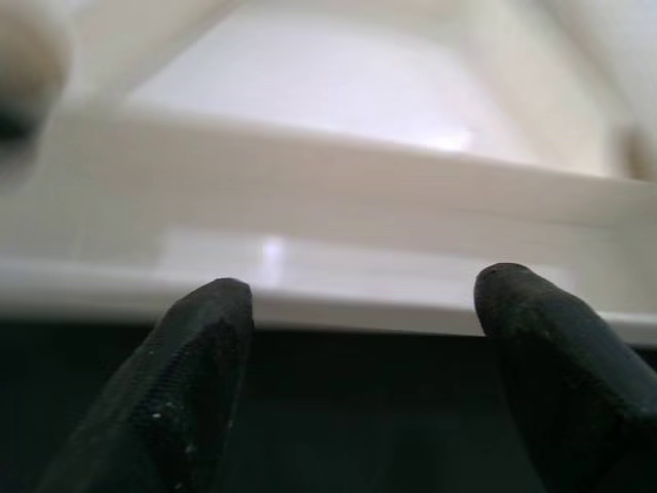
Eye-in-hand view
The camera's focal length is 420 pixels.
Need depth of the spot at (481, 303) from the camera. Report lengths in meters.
0.095 m
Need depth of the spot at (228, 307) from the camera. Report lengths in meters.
0.083 m
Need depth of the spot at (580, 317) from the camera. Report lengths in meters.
0.071 m
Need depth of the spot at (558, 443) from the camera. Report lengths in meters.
0.068 m
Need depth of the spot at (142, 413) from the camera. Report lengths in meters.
0.059 m
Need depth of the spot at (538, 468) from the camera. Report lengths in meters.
0.073 m
